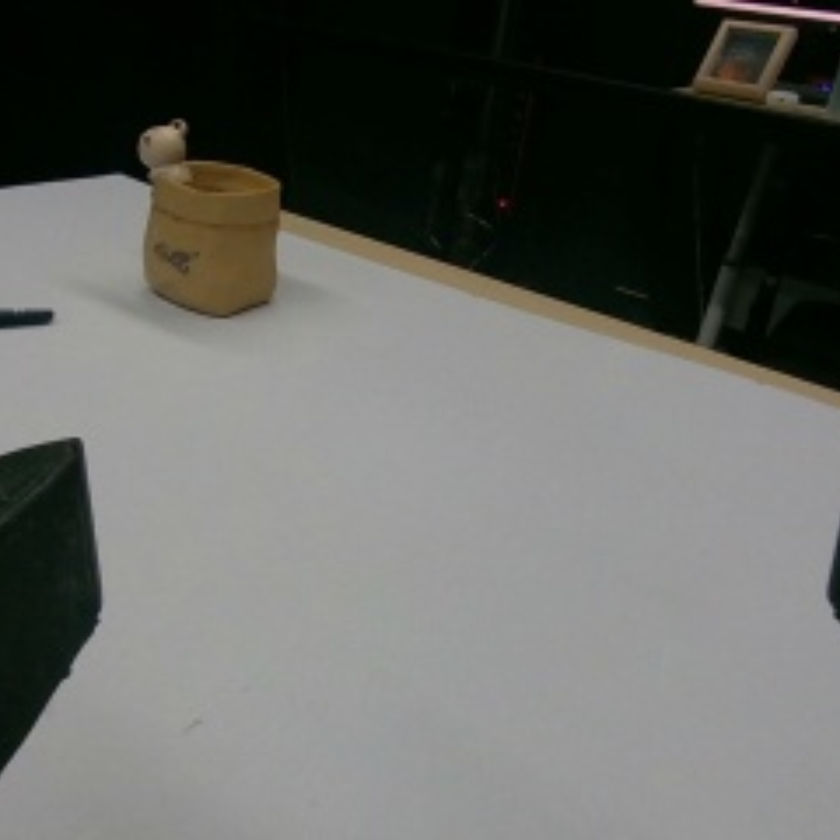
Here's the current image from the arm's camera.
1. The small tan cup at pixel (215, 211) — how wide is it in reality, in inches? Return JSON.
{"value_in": 3.1}
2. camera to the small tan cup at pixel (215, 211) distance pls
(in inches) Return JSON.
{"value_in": 17.0}
